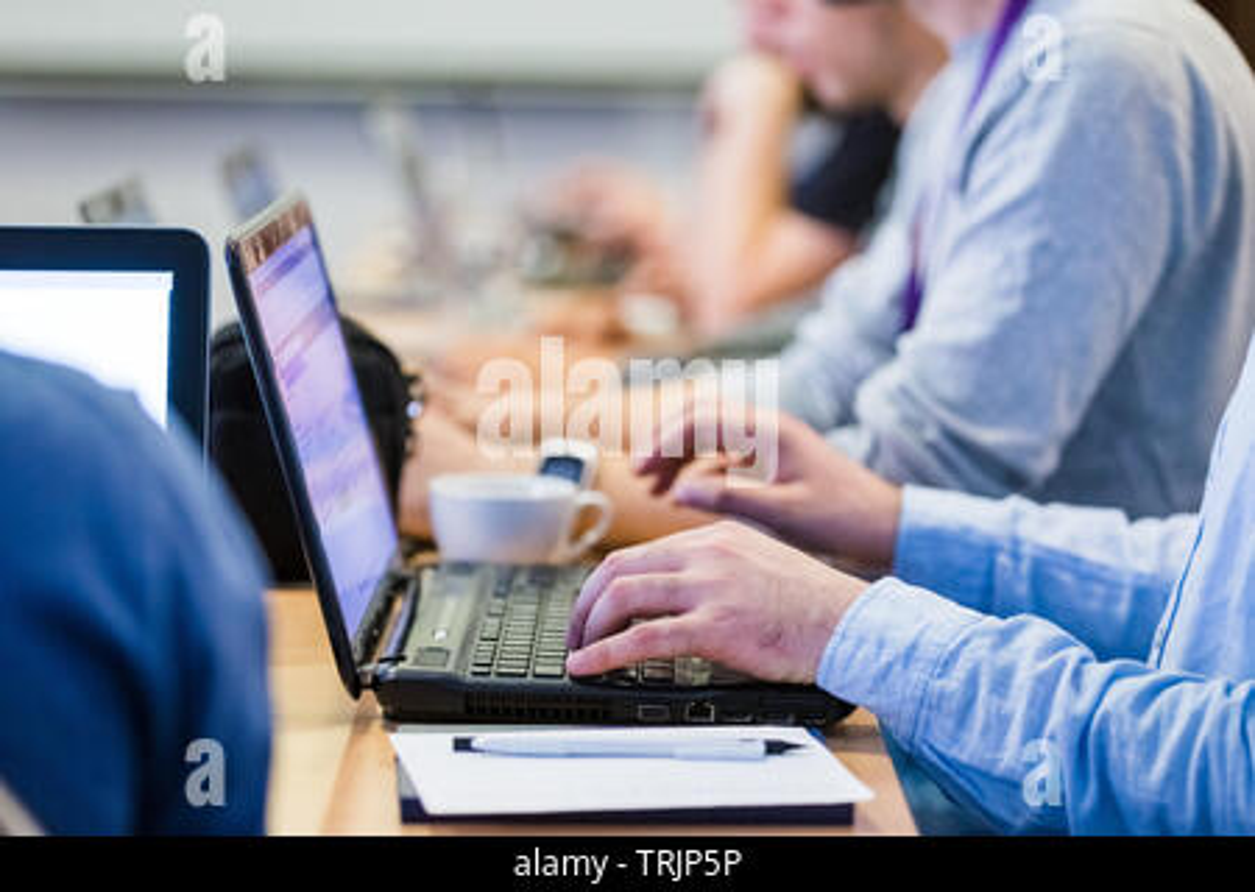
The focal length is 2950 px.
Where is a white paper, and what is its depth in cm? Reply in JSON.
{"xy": [620, 776], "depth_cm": 151.0}
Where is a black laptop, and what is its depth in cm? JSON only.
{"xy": [450, 603], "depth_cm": 180.2}
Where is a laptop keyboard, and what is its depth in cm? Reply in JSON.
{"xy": [545, 636], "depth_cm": 170.2}
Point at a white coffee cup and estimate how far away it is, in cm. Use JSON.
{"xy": [514, 517], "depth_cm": 194.7}
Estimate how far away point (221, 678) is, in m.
1.204
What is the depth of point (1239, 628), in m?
1.601
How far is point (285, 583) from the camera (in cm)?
195.6
